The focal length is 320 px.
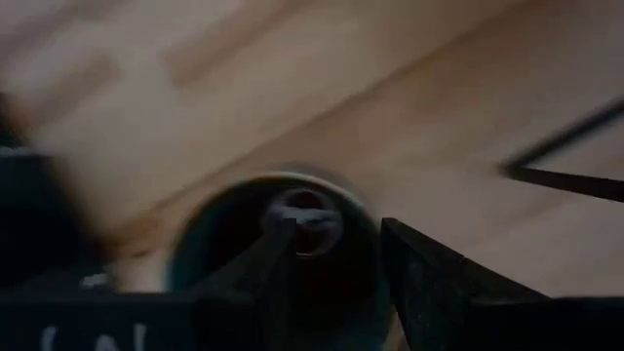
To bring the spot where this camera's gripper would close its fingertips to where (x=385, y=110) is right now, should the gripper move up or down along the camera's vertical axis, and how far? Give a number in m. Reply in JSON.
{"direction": "up", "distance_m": 0.067}

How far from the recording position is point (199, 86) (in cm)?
21.8

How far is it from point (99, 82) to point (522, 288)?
267 millimetres

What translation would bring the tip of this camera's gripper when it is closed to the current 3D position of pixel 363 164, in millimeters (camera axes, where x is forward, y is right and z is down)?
(118, 25, -29)

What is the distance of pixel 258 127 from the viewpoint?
0.224 m

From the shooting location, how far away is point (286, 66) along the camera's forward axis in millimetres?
215

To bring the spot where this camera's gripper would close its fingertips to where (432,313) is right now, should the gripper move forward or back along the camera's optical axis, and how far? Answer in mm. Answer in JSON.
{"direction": "back", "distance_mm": 40}

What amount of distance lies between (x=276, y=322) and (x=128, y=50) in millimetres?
225

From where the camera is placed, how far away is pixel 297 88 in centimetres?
21.8

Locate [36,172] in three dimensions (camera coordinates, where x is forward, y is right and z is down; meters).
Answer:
(0.214, -0.190, -0.005)

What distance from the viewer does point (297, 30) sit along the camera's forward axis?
0.210 m

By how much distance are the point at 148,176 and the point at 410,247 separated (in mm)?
211

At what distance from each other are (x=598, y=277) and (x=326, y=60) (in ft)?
0.863

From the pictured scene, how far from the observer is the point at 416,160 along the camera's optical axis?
0.227m

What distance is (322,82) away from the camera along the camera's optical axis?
0.713ft

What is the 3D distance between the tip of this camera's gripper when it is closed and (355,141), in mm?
125

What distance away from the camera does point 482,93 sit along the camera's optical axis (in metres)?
0.219

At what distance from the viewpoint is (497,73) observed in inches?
8.53

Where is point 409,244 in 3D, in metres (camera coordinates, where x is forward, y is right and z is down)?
(0.082, 0.025, 0.017)

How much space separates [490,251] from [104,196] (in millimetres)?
294

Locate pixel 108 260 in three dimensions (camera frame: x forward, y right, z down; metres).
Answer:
(0.239, -0.157, 0.063)

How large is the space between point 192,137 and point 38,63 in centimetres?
11.9
